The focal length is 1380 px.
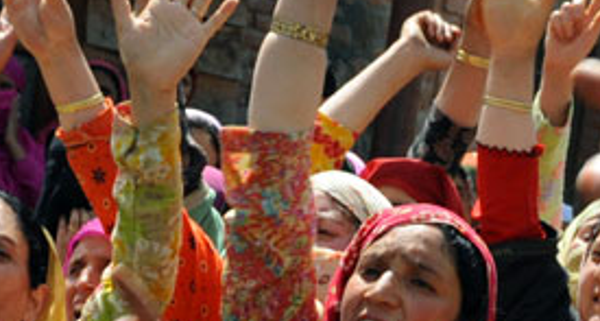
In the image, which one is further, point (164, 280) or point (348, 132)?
point (348, 132)

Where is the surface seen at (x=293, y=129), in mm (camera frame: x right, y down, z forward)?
(-12, -56, 2561)

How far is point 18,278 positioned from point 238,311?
1.63 feet

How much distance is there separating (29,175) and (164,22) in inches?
109

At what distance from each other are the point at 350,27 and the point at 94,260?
4.53 meters

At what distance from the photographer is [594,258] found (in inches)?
137

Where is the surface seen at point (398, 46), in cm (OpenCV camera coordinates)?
(28, -33, 400)

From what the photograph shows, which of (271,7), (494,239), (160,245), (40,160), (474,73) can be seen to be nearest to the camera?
(160,245)

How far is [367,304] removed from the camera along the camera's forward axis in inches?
100

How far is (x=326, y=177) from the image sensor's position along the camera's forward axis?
3407mm

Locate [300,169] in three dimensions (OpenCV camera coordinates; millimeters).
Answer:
(0, 16, 2550)

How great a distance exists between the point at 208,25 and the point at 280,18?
0.15 m

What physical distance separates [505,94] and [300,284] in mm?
895

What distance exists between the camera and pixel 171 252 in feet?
8.43

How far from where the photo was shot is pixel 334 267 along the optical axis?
317 centimetres

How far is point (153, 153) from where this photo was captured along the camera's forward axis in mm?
2570

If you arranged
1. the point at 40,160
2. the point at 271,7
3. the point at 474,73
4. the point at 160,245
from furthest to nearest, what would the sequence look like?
1. the point at 271,7
2. the point at 40,160
3. the point at 474,73
4. the point at 160,245

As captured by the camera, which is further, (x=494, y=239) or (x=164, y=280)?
(x=494, y=239)

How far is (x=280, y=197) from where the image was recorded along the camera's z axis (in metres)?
2.48

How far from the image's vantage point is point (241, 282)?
249cm

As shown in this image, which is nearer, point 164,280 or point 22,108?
point 164,280

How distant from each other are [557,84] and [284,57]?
4.50 feet

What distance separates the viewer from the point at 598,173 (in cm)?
122
